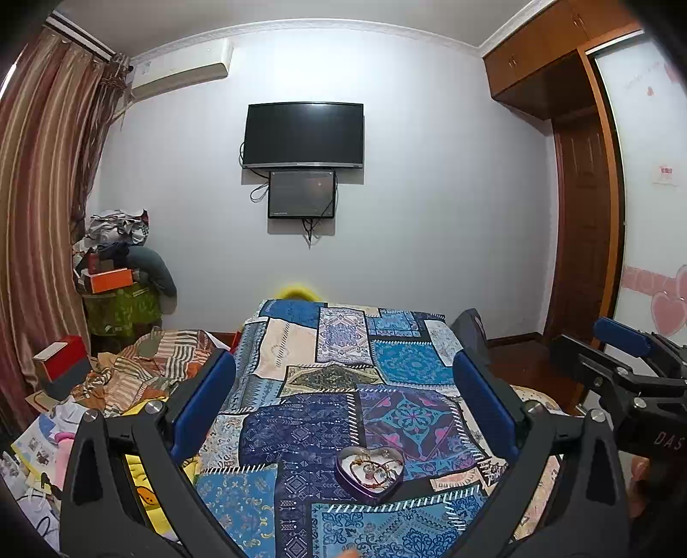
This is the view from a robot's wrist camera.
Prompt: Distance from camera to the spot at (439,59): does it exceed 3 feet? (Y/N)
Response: Y

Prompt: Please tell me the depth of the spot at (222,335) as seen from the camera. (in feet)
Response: 3.4

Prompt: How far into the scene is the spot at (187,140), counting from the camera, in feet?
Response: 4.6

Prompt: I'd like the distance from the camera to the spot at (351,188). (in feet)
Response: 5.2

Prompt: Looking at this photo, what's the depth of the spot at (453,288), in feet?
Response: 5.8

